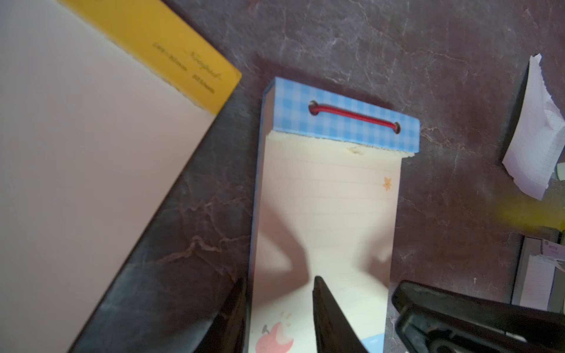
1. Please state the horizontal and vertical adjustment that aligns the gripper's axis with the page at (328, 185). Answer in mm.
24 mm to the right; 38 mm up.
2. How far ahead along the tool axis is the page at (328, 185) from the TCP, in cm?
2.6 cm.
